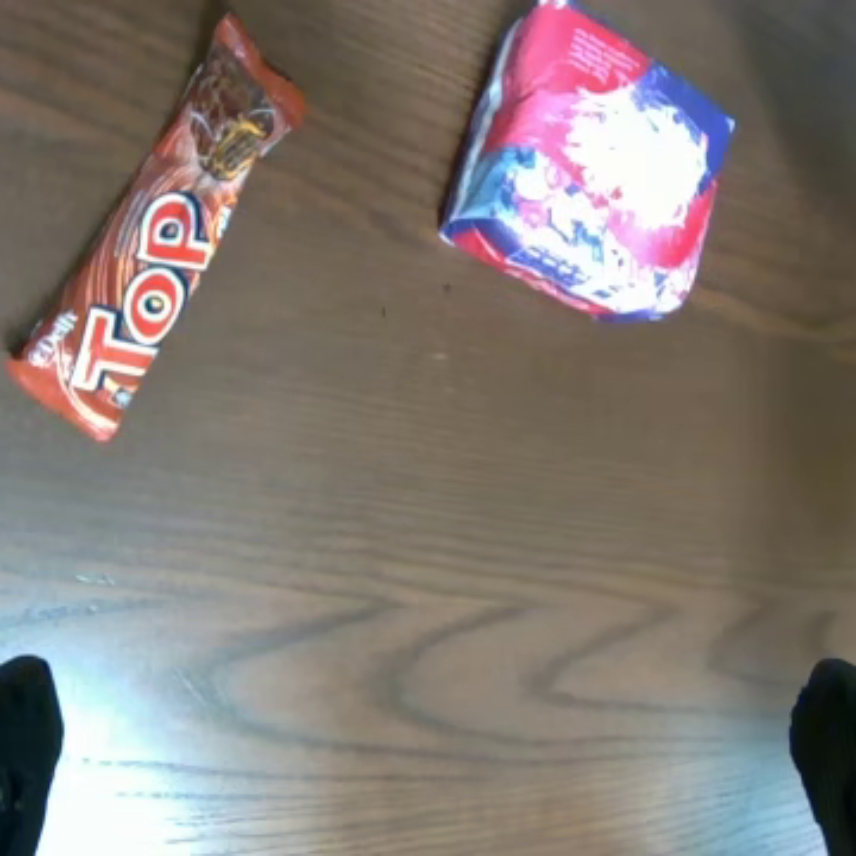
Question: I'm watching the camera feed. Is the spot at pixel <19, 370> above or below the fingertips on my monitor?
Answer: above

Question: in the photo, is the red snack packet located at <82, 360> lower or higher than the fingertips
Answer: higher

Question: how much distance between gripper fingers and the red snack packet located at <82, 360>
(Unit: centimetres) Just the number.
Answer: 25.2

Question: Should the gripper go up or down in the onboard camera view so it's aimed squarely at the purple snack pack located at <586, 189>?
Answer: up

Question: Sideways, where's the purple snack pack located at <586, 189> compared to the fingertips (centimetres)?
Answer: 7.5 right

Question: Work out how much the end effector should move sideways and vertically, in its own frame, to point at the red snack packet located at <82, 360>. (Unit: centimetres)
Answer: 13.4 left, 3.6 down

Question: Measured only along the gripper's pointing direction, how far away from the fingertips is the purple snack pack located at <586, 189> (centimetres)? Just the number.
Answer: 30.4

